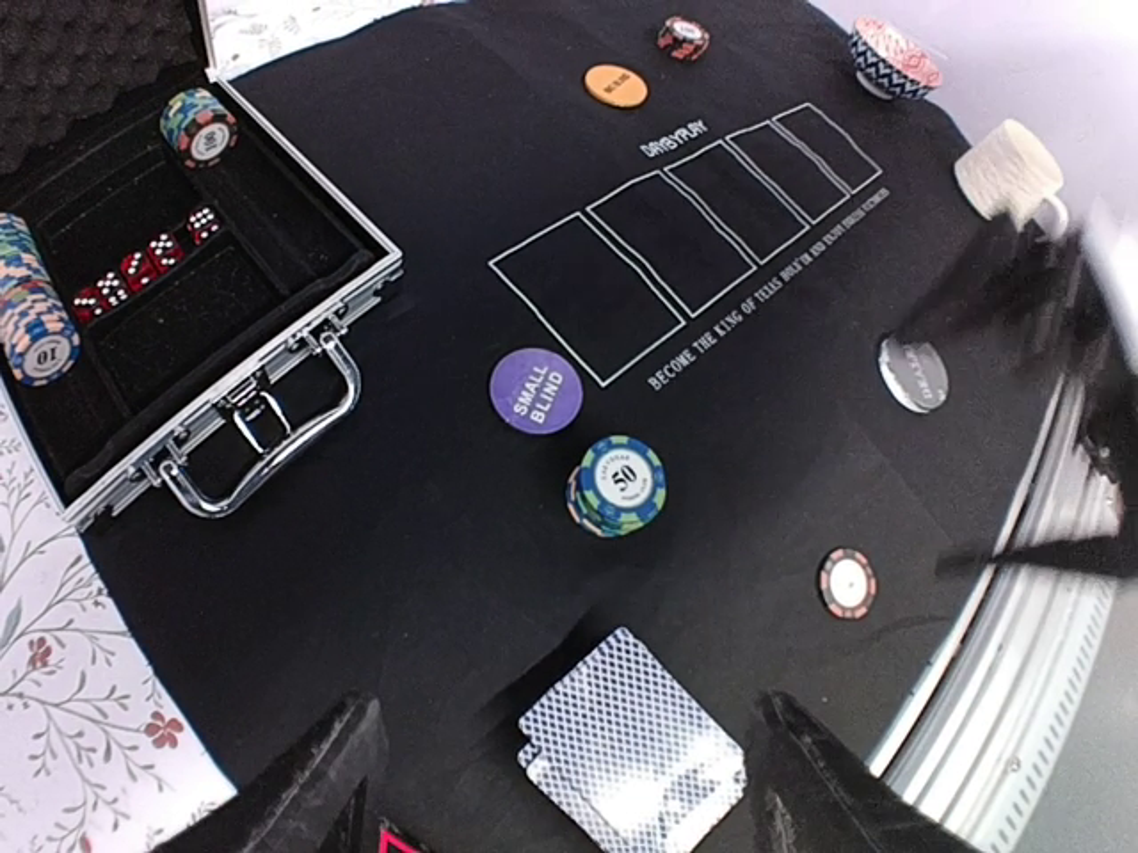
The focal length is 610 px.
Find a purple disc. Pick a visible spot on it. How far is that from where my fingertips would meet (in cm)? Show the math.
Where the fingertips would meet: at (566, 725), depth ≈ 9.4 cm
Purple disc: at (536, 386), depth ≈ 30.4 cm
Ahead = object depth - fingertip depth = 30.4 - 9.4 = 21.0 cm
Right of the fingertips ≈ -1.5 cm
Down from the fingertips ≈ -6.8 cm
Total distance = √(ahead² + right² + down²) = √(21.0² + (-1.5)² + (-6.8)²) = 22.1 cm
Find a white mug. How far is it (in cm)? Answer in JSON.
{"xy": [1009, 173], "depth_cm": 45.3}
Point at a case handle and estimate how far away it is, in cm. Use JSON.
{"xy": [274, 457], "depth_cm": 25.3}
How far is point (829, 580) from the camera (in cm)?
30.2
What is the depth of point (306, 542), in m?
0.251
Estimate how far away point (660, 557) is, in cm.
28.7
